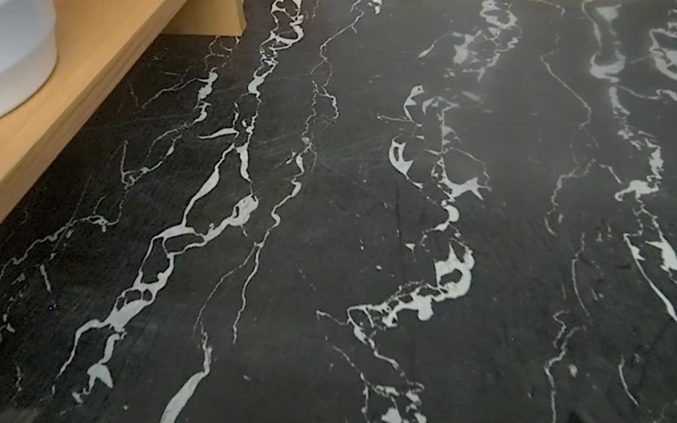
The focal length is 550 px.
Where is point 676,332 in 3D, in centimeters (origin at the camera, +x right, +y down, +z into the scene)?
(12.7, 4.1, 22.4)

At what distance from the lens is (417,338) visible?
0.226 metres

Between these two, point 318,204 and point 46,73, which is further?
point 318,204

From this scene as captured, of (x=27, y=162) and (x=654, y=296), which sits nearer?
(x=27, y=162)

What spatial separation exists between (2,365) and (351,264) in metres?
0.148

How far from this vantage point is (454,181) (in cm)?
28.3

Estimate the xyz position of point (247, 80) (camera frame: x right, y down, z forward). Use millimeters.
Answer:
(-61, -83, 354)

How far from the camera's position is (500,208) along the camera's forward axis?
0.884 feet

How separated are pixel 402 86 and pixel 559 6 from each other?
0.153m

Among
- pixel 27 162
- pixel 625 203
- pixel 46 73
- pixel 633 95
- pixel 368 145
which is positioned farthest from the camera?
pixel 633 95

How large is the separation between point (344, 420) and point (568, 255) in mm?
119

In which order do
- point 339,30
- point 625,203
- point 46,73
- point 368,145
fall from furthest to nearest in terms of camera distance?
point 339,30 > point 368,145 > point 625,203 > point 46,73

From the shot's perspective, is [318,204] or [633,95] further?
[633,95]

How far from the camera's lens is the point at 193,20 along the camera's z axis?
39.5 cm

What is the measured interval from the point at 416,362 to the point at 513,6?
0.951 ft

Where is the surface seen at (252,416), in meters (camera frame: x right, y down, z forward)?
(-0.032, 0.068, 0.208)

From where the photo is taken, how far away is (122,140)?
31.8 centimetres

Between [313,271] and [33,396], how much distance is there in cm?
11.9

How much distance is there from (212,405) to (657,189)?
223mm

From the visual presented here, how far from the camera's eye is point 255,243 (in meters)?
0.261

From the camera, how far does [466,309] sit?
234 millimetres

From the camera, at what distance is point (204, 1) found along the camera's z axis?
382mm

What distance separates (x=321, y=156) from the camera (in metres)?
0.301
